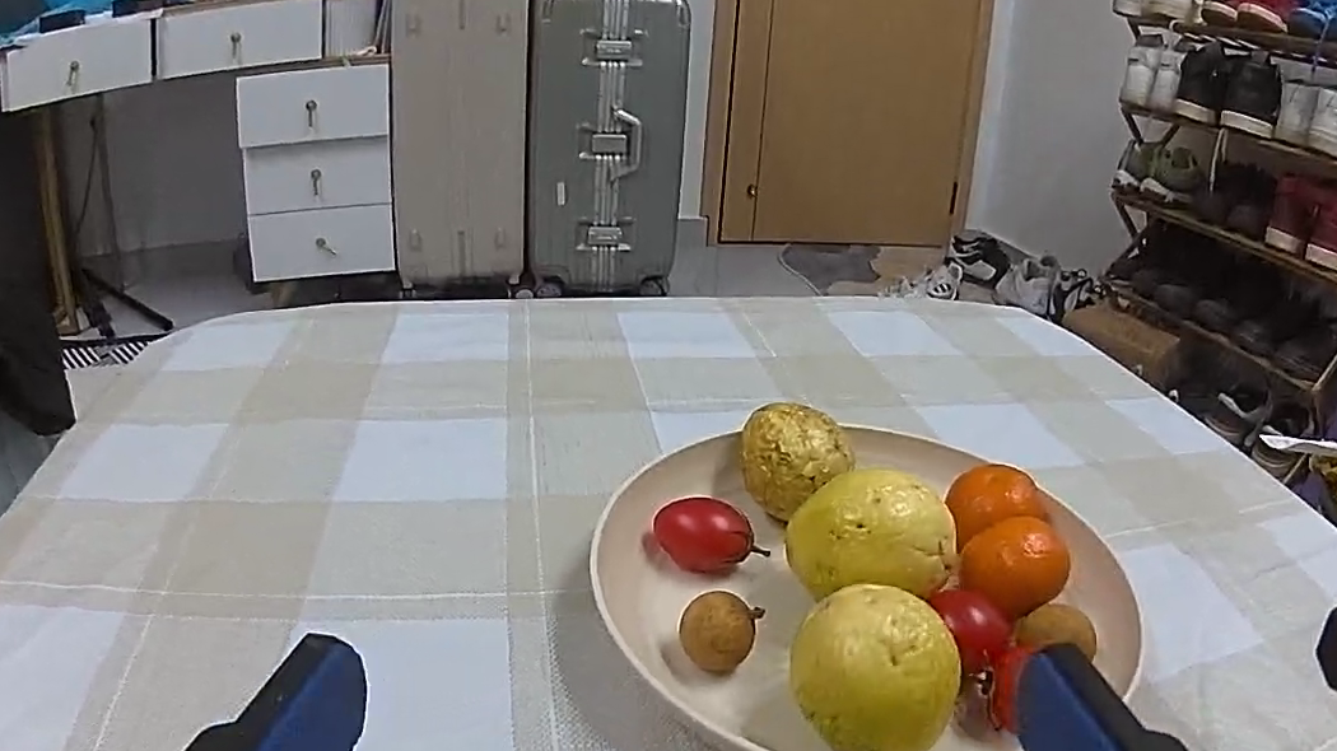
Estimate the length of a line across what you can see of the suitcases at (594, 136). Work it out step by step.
Physical span ≈ 36.4 cm
Opposite edges: (529, 134), (682, 140)
Apparent span = √((682 − 529)² + (140 − 134)²) = 153 px
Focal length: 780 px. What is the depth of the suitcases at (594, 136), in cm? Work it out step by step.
Depth = focal length × physical span ÷ apparent span = 780 × 36.4 ÷ 153 = 185.6 cm
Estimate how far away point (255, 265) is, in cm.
183.3
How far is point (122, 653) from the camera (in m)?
0.249
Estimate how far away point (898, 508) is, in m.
0.295
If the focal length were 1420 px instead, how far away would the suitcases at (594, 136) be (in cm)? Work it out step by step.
Depth = focal length × physical span ÷ apparent span = 1420 × 36.4 ÷ 153 = 337.8 cm
